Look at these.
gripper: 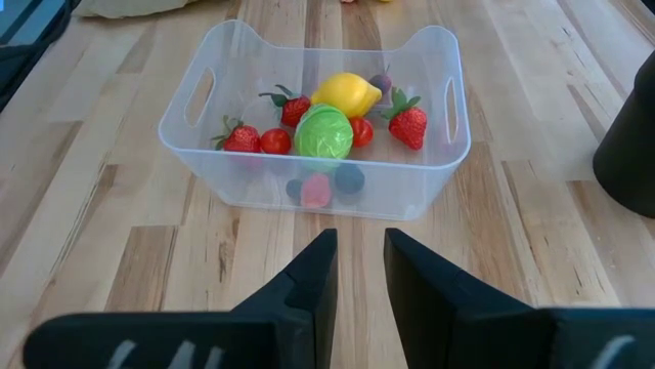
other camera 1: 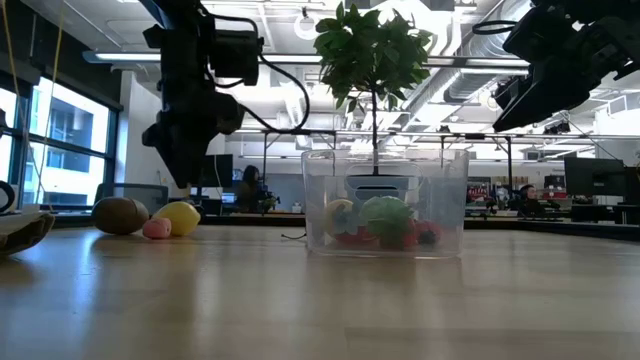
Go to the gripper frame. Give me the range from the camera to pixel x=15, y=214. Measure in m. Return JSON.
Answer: {"answer_m": 0.277}
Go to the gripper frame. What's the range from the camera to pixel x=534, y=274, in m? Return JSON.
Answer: {"answer_m": 0.235}
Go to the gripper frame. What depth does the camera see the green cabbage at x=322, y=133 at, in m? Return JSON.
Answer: {"answer_m": 0.252}
